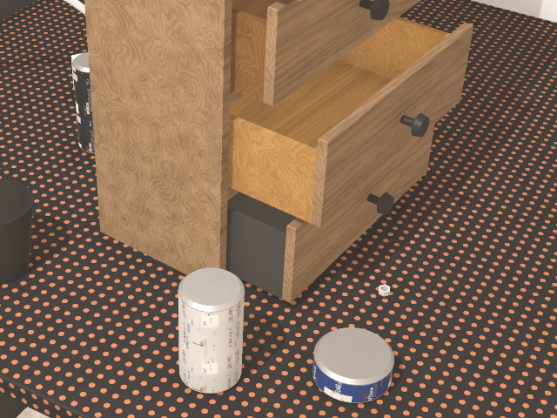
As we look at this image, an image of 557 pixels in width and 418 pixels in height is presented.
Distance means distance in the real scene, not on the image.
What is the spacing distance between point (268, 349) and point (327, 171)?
217 millimetres

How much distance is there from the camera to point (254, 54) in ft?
3.39

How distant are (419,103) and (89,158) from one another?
0.48 m

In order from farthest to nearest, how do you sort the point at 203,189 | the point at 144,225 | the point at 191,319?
the point at 144,225 → the point at 203,189 → the point at 191,319

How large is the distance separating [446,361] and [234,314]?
10.25 inches

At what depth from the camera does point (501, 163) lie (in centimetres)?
146.0

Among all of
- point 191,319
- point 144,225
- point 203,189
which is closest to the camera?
point 191,319

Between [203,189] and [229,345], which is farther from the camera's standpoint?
[203,189]

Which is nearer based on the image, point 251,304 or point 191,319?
point 191,319

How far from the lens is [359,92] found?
1.32 meters

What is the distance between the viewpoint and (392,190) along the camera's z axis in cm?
132.0

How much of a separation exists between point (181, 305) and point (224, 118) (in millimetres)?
200

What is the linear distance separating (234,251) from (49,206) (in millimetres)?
281

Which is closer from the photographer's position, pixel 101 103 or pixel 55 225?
pixel 101 103

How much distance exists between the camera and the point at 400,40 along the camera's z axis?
4.324 feet

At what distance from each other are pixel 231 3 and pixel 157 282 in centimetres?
36.9

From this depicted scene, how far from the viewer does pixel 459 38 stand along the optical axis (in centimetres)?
123.4

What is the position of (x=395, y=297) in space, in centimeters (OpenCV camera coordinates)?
(13.7, 10.4, 121.9)

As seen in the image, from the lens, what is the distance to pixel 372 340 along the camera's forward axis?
1108 mm

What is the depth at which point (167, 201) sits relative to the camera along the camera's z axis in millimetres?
1189

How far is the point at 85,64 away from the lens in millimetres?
1358

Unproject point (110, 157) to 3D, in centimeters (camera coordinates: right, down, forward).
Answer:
(-19.6, -6.0, 121.0)

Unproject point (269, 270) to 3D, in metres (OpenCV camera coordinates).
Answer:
(-0.010, 0.070, 1.177)
